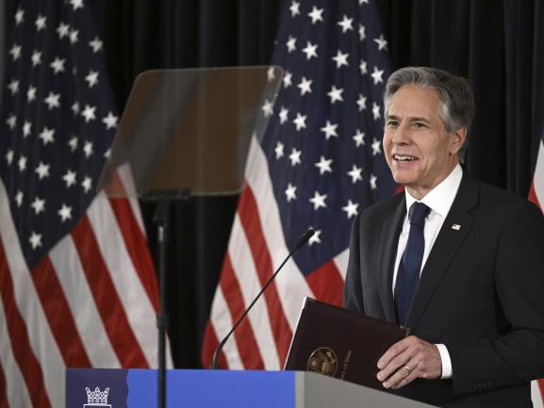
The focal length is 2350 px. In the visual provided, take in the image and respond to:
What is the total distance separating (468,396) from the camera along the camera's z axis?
5.25m

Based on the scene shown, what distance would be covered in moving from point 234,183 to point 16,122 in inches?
67.2

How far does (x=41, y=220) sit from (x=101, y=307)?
1.90ft

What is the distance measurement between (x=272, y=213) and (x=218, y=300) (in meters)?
0.43

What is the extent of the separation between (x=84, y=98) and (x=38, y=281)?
847 millimetres

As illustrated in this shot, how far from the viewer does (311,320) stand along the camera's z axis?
4724 millimetres

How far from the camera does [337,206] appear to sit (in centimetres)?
937

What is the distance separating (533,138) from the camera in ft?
30.1

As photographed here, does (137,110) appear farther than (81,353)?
No

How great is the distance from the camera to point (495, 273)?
533 cm

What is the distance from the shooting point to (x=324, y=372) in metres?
4.77

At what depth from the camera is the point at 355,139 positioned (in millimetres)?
9398

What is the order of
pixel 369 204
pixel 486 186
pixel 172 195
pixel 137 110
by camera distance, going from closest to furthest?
pixel 172 195 < pixel 486 186 < pixel 137 110 < pixel 369 204

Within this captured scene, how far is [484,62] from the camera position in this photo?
9395 millimetres

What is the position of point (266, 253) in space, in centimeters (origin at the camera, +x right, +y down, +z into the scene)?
(-2, 20, 950)

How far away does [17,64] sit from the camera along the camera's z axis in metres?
10.7

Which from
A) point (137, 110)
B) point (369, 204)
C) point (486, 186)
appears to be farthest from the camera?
point (369, 204)

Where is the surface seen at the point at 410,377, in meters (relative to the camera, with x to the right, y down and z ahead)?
(0.29, 0.36, 4.84)

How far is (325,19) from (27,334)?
198cm

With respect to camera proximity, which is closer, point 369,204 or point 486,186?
point 486,186

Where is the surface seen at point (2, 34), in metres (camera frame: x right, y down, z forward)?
(-1.31, -0.83, 11.44)

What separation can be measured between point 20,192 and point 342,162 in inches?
73.0
